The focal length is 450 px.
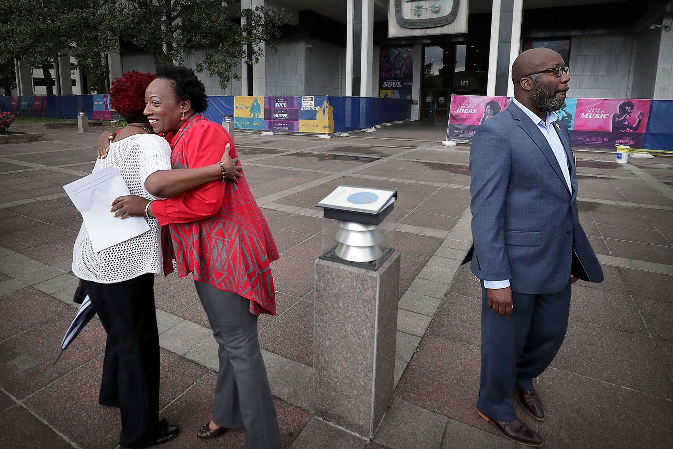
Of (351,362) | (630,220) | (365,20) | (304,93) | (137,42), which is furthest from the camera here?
(304,93)

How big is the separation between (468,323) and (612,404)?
117 centimetres

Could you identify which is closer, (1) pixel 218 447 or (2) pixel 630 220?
(1) pixel 218 447

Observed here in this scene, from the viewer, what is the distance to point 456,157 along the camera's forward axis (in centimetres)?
1404

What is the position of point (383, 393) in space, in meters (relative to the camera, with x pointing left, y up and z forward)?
(-0.25, -0.92, 2.46)

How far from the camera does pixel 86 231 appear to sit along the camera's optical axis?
6.84 feet

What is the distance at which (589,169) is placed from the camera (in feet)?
39.7

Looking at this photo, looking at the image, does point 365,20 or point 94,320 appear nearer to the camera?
point 94,320

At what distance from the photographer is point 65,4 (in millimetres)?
20609

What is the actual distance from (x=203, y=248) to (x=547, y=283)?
1.64 meters

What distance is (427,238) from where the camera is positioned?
232 inches

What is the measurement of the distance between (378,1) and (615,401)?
90.2 feet

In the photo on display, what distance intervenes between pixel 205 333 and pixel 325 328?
4.83 feet

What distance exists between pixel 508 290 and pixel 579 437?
39.0 inches

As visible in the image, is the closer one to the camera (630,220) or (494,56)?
(630,220)

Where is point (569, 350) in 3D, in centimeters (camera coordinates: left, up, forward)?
(-169, -91, 331)

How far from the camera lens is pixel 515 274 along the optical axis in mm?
2205

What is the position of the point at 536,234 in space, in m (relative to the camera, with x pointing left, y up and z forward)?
(-0.95, -0.05, 2.16)

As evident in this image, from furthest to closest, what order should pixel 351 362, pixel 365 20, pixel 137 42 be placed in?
pixel 365 20 → pixel 137 42 → pixel 351 362

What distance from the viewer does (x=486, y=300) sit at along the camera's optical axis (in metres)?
2.33

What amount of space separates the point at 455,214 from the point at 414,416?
16.3ft

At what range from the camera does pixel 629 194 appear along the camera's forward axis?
8906 millimetres

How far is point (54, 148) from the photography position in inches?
588
